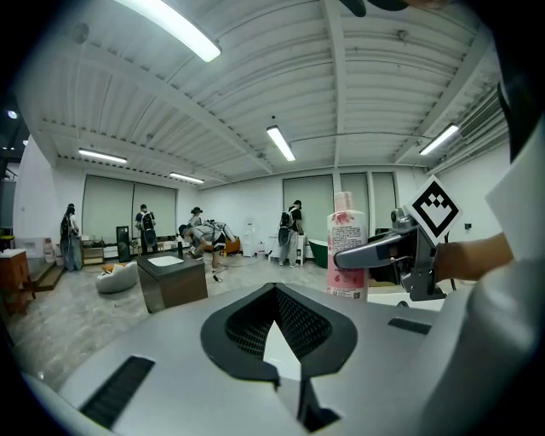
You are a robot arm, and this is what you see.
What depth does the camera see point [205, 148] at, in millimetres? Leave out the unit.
2684
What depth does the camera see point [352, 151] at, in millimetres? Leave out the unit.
2770
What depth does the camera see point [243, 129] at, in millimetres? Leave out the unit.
2142
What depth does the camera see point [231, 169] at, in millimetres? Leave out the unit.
4084
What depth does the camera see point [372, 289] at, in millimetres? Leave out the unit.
1750
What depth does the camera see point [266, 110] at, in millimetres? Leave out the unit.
1696
